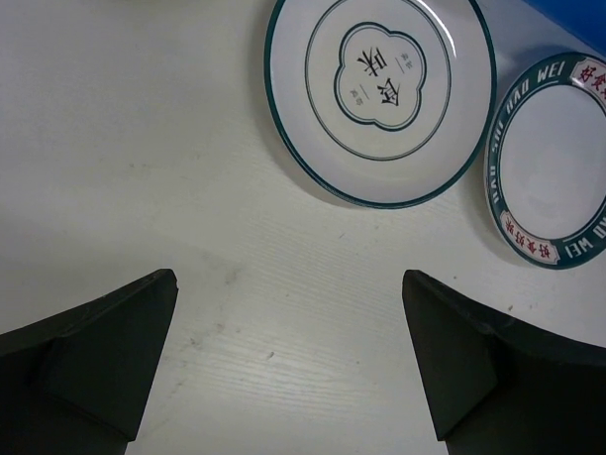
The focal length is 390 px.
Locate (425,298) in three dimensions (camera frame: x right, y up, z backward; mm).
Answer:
(39, -23, -122)

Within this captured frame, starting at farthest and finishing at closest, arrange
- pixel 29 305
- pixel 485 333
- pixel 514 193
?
pixel 514 193, pixel 29 305, pixel 485 333

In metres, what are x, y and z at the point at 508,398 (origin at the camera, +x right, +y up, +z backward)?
(0.040, -0.033, -0.073)

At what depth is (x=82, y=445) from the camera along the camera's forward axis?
0.281 ft

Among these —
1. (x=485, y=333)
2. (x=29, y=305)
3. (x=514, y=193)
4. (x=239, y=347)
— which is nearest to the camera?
(x=485, y=333)

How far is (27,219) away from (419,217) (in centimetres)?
26.3

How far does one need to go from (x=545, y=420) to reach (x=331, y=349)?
0.775ft

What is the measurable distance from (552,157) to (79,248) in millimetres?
375

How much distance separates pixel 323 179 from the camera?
0.878 ft

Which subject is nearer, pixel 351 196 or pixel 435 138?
pixel 351 196

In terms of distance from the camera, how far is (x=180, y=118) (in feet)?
0.80

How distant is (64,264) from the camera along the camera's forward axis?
0.23 meters

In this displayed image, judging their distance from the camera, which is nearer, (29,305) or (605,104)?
(29,305)

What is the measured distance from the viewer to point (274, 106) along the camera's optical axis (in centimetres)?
24.7

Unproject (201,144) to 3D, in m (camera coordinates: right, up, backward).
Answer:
(-0.065, 0.053, -0.250)

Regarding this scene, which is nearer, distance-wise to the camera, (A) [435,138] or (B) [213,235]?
(B) [213,235]

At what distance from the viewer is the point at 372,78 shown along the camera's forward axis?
28.0 cm

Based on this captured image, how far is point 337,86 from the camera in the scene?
0.27 meters

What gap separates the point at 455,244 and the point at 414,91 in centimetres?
12.5

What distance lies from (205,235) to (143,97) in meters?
0.09

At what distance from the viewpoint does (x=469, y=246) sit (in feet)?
1.05

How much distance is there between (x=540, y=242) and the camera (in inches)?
13.19

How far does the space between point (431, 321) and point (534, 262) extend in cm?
25.9
